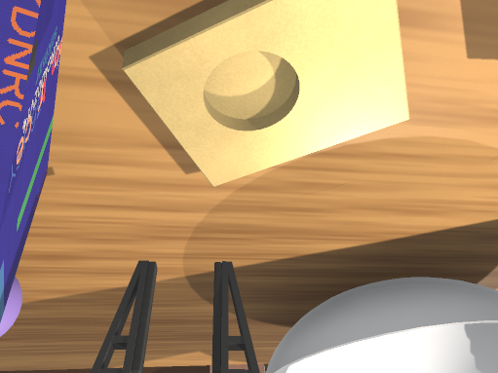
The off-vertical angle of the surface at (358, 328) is 22°.
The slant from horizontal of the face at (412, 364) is 48°.
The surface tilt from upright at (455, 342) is 46°.
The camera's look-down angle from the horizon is 39°.
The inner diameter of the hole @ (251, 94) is 31 mm.
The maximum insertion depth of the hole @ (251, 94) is 6 mm.
